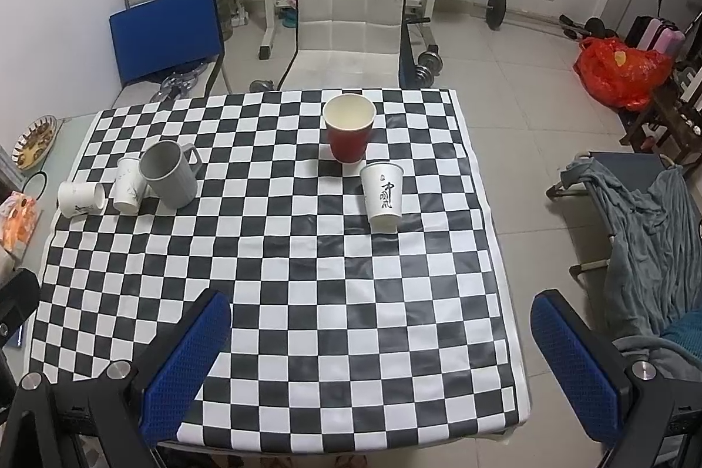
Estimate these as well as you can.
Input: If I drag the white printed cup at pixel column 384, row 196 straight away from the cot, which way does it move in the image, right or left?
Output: left
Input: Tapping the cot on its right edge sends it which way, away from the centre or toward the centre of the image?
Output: toward the centre
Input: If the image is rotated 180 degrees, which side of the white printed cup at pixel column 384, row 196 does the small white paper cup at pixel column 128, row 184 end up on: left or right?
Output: right
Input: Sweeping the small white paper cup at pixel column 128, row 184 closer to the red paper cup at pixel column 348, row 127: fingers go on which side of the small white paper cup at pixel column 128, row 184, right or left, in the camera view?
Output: left
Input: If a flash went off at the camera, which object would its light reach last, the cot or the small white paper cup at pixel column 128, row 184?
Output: the cot
